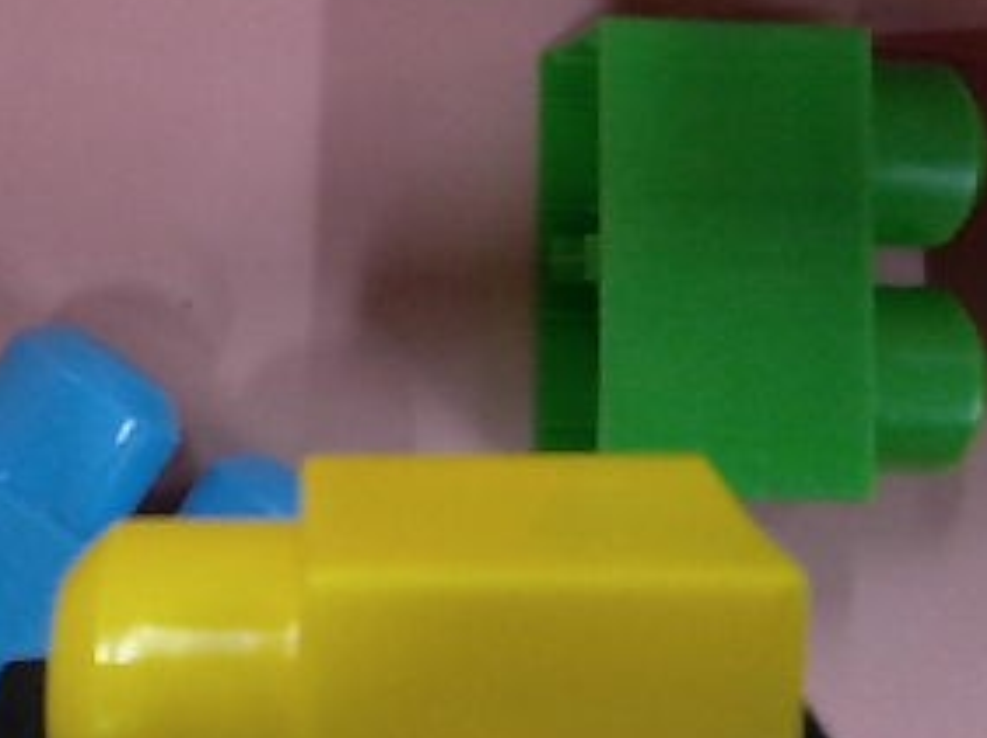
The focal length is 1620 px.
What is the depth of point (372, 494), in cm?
13.6
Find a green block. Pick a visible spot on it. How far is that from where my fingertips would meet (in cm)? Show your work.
Where the fingertips would meet: at (411, 726), depth ≈ 16.0 cm
Green block: at (733, 166), depth ≈ 20.6 cm
Ahead = object depth - fingertip depth = 20.6 - 16.0 = 4.6 cm
Right of the fingertips ≈ 4.4 cm
Down from the fingertips ≈ -5.5 cm
Straight-line distance = √(ahead² + right² + down²) = √(4.6² + 4.4² + (-5.5)²) = 8.4 cm
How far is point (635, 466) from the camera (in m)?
0.14
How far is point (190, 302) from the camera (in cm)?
23.2
